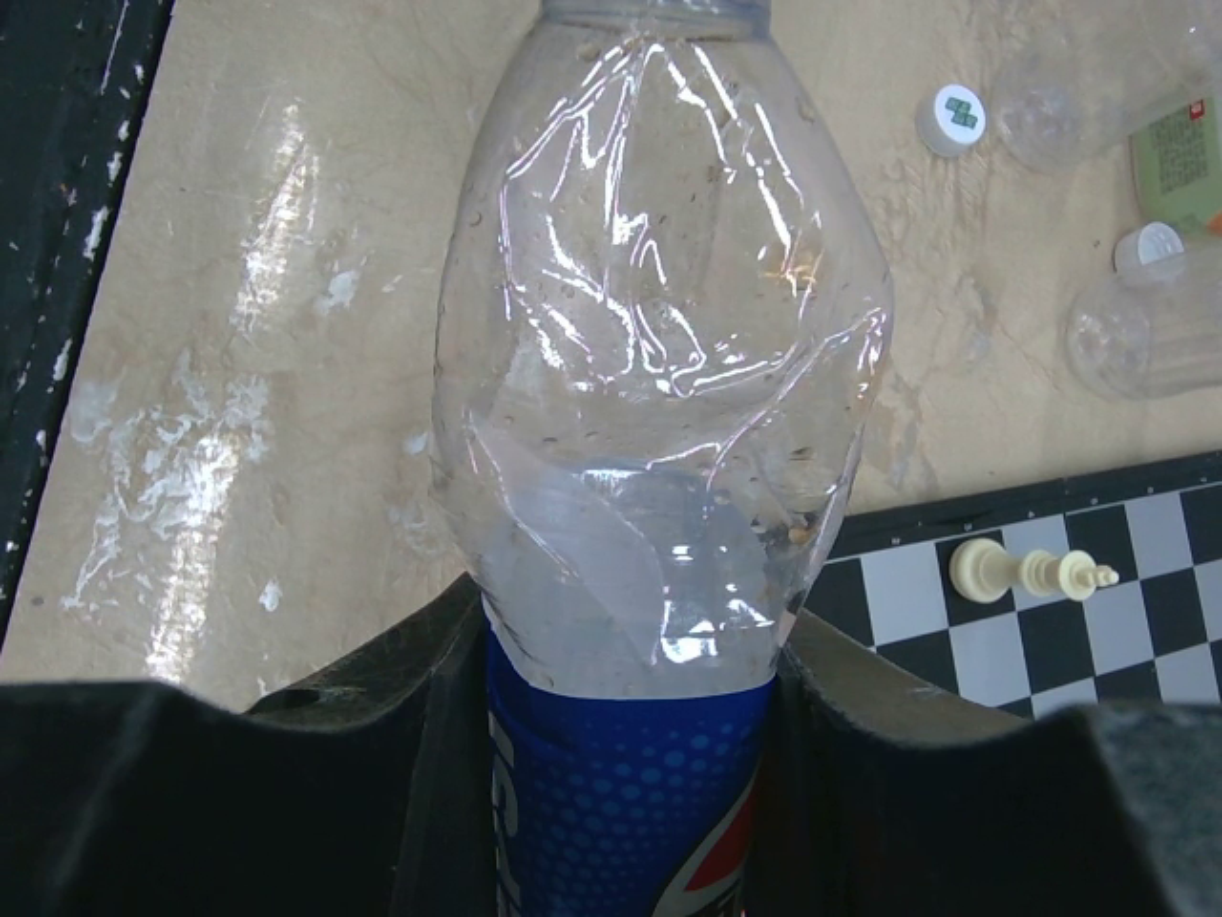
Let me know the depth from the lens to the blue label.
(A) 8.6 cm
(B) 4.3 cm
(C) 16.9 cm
(A)

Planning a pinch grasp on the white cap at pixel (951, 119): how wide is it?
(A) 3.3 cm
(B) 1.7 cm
(A)

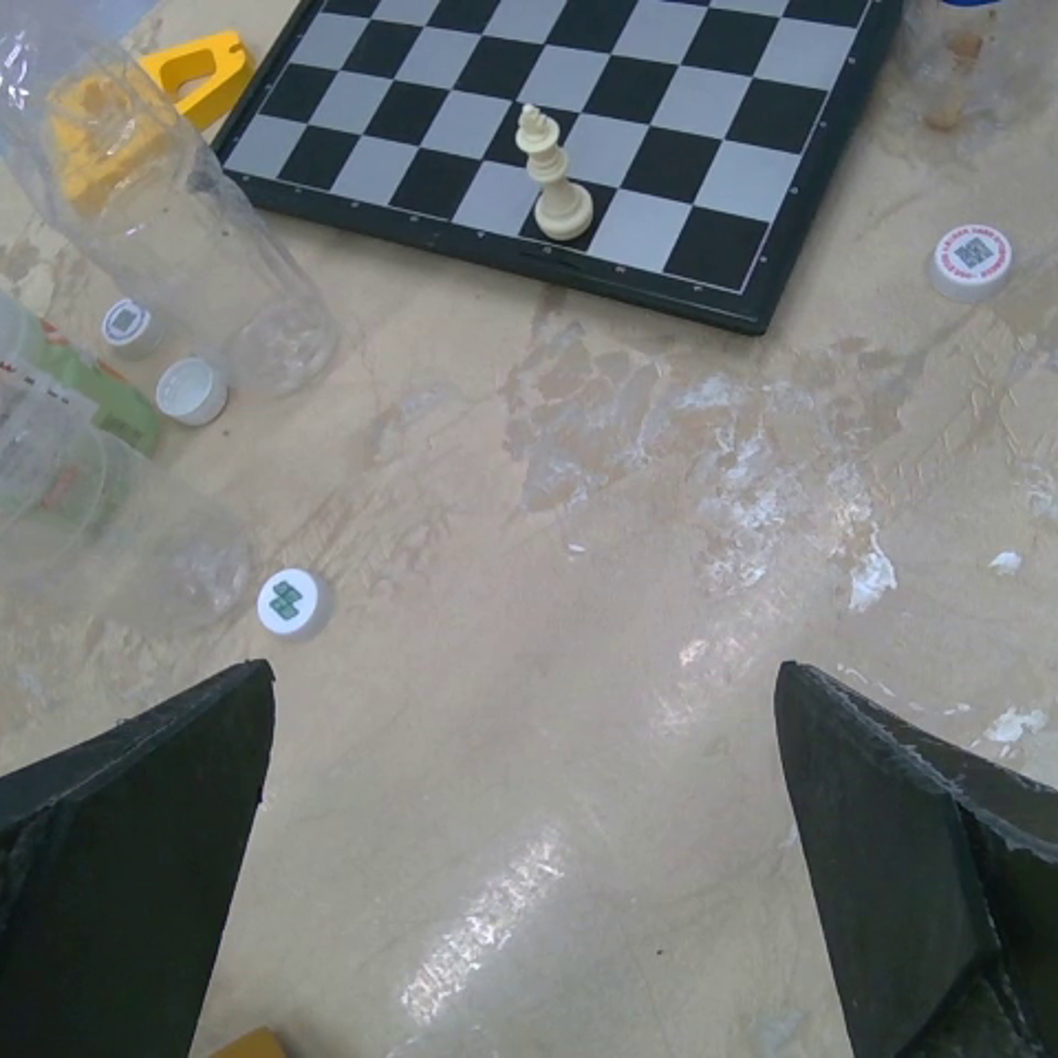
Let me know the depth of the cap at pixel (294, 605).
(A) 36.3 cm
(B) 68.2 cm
(A)

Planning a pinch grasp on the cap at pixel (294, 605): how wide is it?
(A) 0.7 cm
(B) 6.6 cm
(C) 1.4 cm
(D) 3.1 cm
(D)

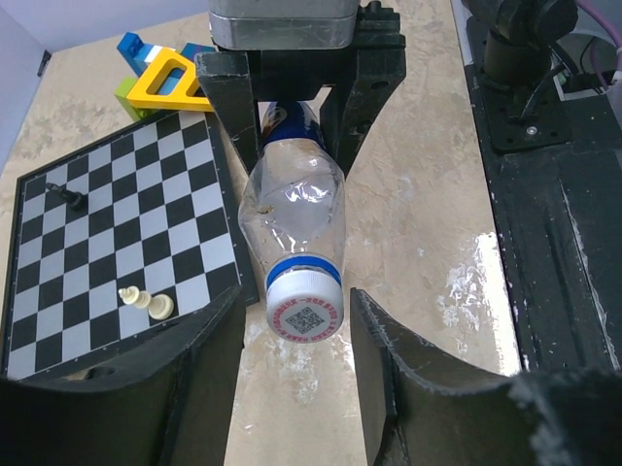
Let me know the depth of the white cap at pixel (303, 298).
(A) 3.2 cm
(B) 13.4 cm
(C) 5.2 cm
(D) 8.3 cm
(B)

